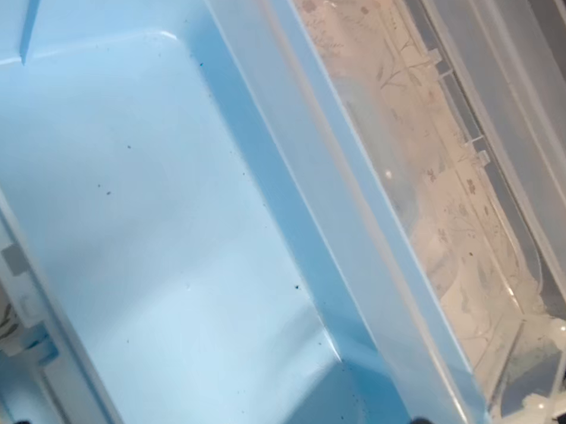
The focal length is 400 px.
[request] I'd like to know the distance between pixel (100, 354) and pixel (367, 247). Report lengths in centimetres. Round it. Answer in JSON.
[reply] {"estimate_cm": 11}
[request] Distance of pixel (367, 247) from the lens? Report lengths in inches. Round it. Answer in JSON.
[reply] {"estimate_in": 6}
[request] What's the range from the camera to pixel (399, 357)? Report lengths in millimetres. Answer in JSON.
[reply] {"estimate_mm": 161}
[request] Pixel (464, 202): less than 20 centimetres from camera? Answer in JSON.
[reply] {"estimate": false}
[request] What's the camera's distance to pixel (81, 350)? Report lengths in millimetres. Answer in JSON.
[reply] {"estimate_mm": 91}
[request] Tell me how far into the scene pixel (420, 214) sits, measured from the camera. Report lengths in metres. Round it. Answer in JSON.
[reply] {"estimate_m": 0.36}
